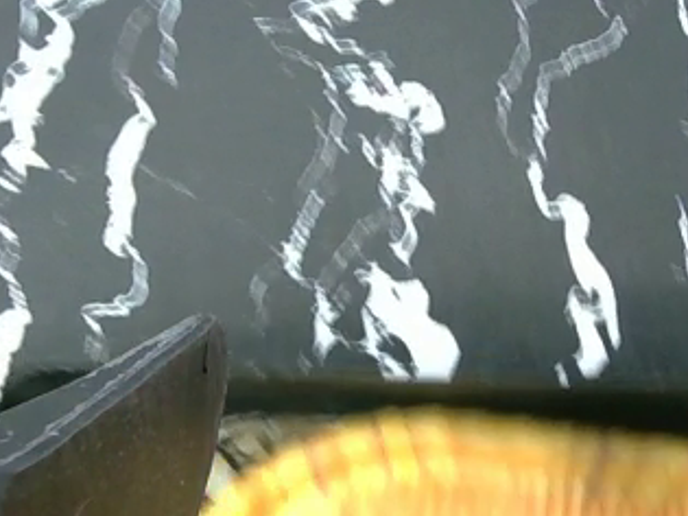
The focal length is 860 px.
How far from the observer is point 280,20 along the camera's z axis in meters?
0.30

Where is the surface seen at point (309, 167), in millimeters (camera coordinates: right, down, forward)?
(-10, -29, 276)

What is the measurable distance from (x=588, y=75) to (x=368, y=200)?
81 mm

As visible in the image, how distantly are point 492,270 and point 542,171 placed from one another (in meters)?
0.04

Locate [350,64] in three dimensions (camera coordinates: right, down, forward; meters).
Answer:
(0.003, -0.065, 0.289)

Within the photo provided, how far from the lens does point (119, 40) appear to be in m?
0.32

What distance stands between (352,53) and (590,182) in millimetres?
94

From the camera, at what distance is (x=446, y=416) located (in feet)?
0.58

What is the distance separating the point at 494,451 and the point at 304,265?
106mm

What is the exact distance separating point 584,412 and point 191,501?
3.14 inches

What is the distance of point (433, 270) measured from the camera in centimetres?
25.2

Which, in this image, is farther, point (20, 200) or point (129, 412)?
point (20, 200)

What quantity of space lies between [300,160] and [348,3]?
64mm

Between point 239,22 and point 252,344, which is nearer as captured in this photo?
point 252,344

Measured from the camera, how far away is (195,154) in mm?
289

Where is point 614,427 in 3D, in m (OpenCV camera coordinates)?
(0.055, 0.035, 0.170)

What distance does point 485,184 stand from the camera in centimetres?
25.9

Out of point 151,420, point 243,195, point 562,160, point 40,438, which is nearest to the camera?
point 40,438

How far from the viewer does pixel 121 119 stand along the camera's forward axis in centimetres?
30.2

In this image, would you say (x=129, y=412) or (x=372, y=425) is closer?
(x=129, y=412)

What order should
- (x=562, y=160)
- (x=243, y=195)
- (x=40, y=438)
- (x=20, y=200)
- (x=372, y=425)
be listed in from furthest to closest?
(x=20, y=200) → (x=243, y=195) → (x=562, y=160) → (x=372, y=425) → (x=40, y=438)

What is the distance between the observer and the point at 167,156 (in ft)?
0.96

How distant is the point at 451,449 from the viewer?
0.571ft
